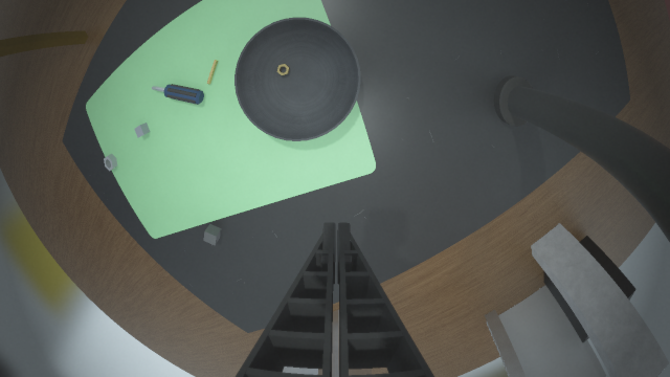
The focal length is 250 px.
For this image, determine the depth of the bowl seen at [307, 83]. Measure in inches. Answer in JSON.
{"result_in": 13.4}
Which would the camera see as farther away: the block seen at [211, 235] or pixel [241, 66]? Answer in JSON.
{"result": "block seen at [211, 235]"}
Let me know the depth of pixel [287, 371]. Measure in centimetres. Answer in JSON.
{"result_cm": 109.2}
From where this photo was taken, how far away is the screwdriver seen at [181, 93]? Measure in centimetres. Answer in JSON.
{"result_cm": 32.1}
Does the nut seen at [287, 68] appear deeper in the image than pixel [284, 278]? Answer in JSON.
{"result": false}
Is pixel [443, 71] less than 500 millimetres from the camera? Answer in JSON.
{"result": true}
